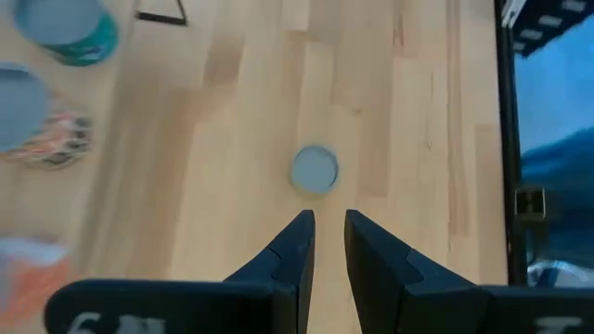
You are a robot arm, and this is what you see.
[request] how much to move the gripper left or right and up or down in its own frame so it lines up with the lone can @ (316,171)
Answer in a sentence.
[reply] To line the gripper up with the lone can @ (316,171) in its own frame, it should move 1.0 centimeters right and 8.2 centimeters down.
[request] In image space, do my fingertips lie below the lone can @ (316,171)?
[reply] Yes.
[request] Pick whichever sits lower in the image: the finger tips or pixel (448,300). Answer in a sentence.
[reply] Pixel (448,300) is lower in the image.
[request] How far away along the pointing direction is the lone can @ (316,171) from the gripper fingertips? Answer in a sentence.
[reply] Measured along the approach axis, the fingertips are short of the lone can @ (316,171) by 27.9 centimeters.
